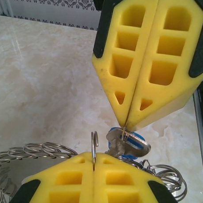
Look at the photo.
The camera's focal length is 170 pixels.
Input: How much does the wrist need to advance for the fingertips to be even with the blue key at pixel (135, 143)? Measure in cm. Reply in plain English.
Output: The fingertips would draw even with the blue key at pixel (135, 143) after a forward move of 0.7 cm.
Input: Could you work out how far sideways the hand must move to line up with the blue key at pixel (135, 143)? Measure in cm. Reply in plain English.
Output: The horizontal offset in the image from the tool tip to the blue key at pixel (135, 143) is 2.3 cm right.
